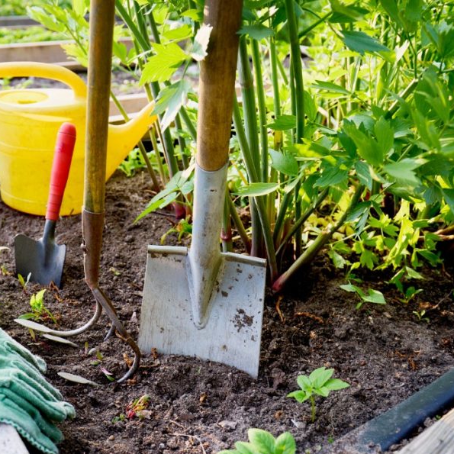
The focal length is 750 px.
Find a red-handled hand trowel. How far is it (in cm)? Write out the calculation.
Pixel: (46, 248)
Endpoints: (35, 281), (70, 123)
Size in pixels = sqrt((70 - 35)^2 + (281 - 123)^2) = 162 px
Real size ≈ 26.6 cm
Distance from the camera = focal length * real size / size in pixels = 750 * 26.6 / 162 = 123.1 cm
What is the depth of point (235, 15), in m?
0.891
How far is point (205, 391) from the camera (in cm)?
100.7
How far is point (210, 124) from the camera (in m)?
0.952
